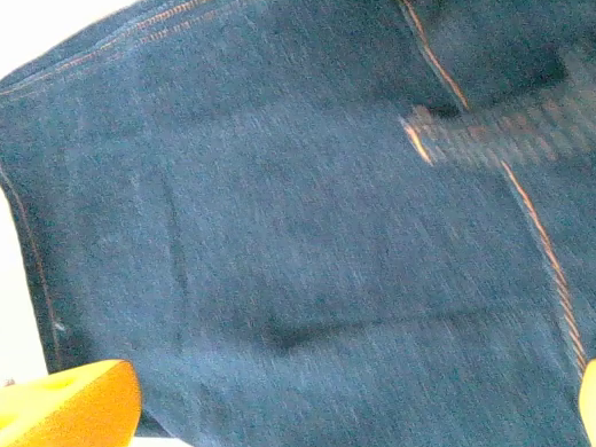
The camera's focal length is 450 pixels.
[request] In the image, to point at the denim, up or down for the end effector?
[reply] Up
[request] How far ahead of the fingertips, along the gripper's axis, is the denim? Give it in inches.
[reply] Around 2.9 inches
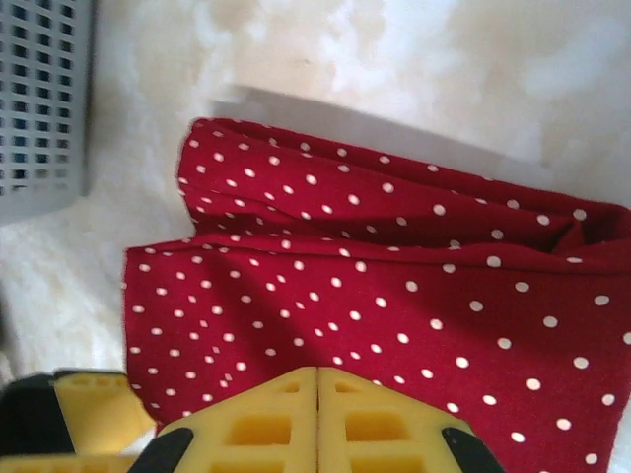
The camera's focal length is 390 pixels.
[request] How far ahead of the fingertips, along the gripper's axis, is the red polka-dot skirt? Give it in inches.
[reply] Around 1.2 inches
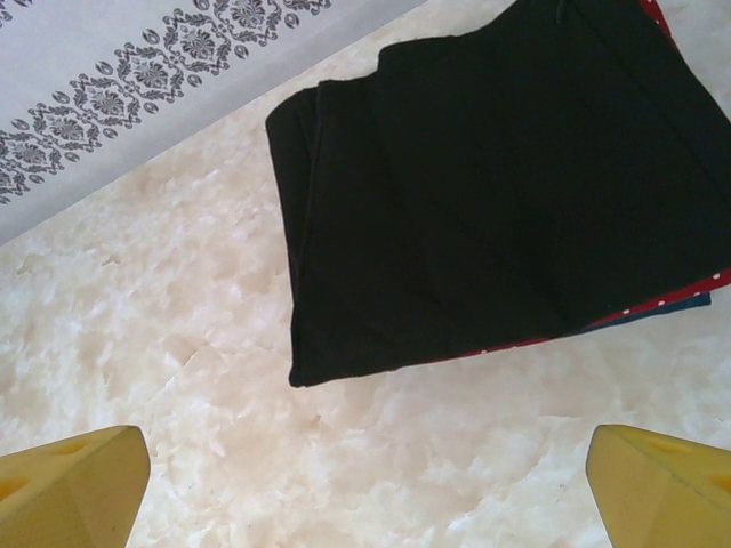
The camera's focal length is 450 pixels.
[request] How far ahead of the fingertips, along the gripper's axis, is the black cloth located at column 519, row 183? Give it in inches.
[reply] Around 6.3 inches
